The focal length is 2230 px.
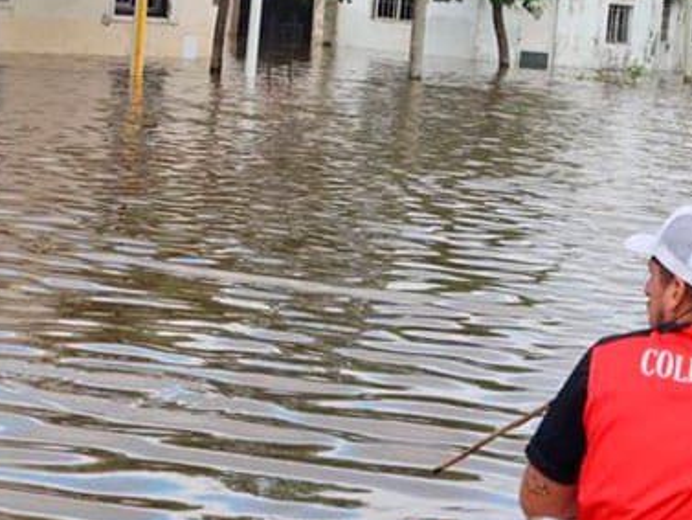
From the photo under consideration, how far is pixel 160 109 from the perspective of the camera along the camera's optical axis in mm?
26301

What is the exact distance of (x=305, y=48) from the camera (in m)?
52.4

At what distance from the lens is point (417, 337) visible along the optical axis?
1191 centimetres

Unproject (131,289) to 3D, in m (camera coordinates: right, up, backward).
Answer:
(-1.21, -0.17, -12.63)

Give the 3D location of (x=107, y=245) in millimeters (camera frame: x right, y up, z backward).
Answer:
(-1522, 94, -14277)

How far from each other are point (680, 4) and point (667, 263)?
6195cm

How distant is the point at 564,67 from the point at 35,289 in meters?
46.5

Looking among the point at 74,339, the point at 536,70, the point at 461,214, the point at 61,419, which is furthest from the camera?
the point at 536,70

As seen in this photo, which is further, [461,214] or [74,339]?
[461,214]

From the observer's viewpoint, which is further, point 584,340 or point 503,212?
point 503,212

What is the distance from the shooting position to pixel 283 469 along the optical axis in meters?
8.79

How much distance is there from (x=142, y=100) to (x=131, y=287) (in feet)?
49.6

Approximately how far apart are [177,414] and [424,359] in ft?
6.77

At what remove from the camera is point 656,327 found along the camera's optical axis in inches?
180

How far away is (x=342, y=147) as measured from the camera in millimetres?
23059

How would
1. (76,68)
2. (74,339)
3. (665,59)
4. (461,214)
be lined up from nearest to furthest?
1. (74,339)
2. (461,214)
3. (76,68)
4. (665,59)

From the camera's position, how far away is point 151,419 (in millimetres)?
9440

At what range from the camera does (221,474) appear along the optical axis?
8.62 m

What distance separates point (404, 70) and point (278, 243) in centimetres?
3002

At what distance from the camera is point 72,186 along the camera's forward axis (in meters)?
17.3

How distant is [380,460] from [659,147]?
1852 centimetres

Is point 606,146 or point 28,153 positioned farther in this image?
point 606,146

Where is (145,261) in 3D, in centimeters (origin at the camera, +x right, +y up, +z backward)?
(-122, -1, -1369)
